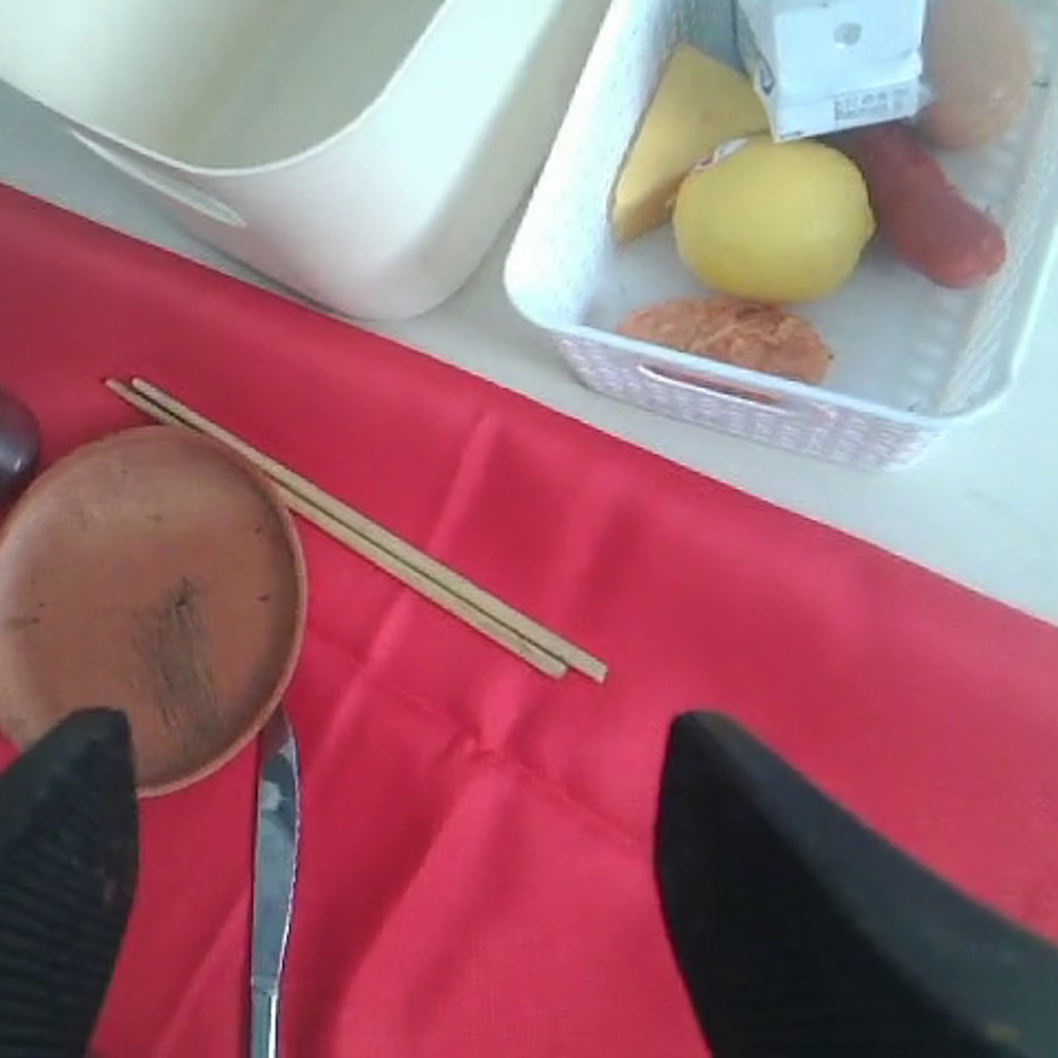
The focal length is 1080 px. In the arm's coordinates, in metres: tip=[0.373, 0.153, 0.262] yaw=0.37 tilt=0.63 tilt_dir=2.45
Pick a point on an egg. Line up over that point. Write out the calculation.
Egg: pixel (977, 38)
Spot straight below the gripper: (647, 728)
Gap right in the image ≈ 0.115 m
Gap up in the image ≈ 0.231 m
Image right, in the arm's axes = (cos(yaw), sin(yaw)) = (cos(0.37), sin(0.37)) = (0.932, 0.362)
Image up, in the arm's axes = (-sin(yaw), cos(yaw)) = (-0.362, 0.932)
Move = gap right × image right + gap up × image up = 0.115 × (0.932, 0.362) + 0.231 × (-0.362, 0.932) = (0.024, 0.257) m
New position = tip + move = (0.373, 0.153) + (0.024, 0.257) = (0.397, 0.410) m
Distance to move = √(0.024² + 0.257²) = 0.258 m
Lined up already (within 0.02 m)? 0.258 ≥ 0.02, so no
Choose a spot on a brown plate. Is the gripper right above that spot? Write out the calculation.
Brown plate: pixel (144, 589)
Spot straight below the gripper: (647, 728)
Gap right in the image ≈ -0.201 m
Gap up in the image ≈ 0.051 m
Image right, in the arm's axes = (cos(yaw), sin(yaw)) = (cos(0.37), sin(0.37)) = (0.932, 0.362)
Image up, in the arm's axes = (-sin(yaw), cos(yaw)) = (-0.362, 0.932)
Move = gap right × image right + gap up × image up = -0.201 × (0.932, 0.362) + 0.051 × (-0.362, 0.932) = (-0.206, -0.025) m
New position = tip + move = (0.373, 0.153) + (-0.206, -0.025) = (0.167, 0.128) m
Distance to move = √((-0.206)² + (-0.025)²) = 0.208 m
Lined up (within 0.02 m)? 0.208 ≥ 0.02, so no
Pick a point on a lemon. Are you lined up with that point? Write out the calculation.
Lemon: pixel (772, 219)
Spot straight below the gripper: (647, 728)
Gap right in the image ≈ 0.048 m
Gap up in the image ≈ 0.168 m
Image right, in the arm's axes = (cos(yaw), sin(yaw)) = (cos(0.37), sin(0.37)) = (0.932, 0.362)
Image up, in the arm's axes = (-sin(yaw), cos(yaw)) = (-0.362, 0.932)
Move = gap right × image right + gap up × image up = 0.048 × (0.932, 0.362) + 0.168 × (-0.362, 0.932) = (-0.016, 0.174) m
New position = tip + move = (0.373, 0.153) + (-0.016, 0.174) = (0.357, 0.327) m
Distance to move = √((-0.016)² + 0.174²) = 0.175 m
Lined up (within 0.02 m)? 0.175 ≥ 0.02, so no
